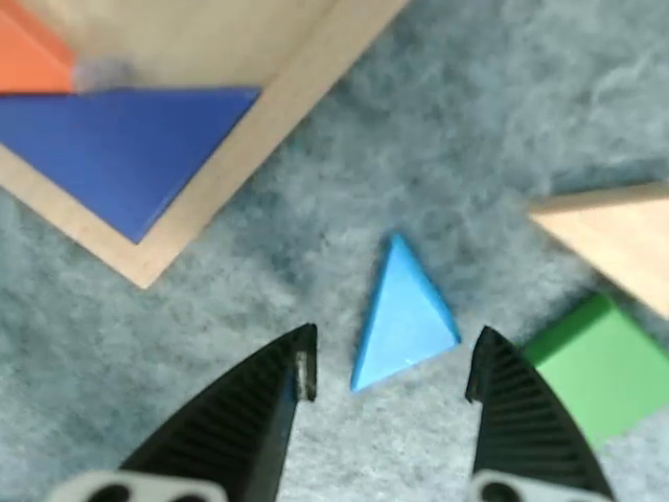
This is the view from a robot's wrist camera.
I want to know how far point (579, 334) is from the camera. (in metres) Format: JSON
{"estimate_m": 0.12}

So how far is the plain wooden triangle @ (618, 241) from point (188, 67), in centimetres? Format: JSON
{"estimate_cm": 10}

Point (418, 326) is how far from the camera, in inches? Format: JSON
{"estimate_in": 5}

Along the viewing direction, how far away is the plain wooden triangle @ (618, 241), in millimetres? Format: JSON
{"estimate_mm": 107}

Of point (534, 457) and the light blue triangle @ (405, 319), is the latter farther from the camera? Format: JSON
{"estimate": true}

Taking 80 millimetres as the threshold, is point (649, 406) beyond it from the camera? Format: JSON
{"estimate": true}

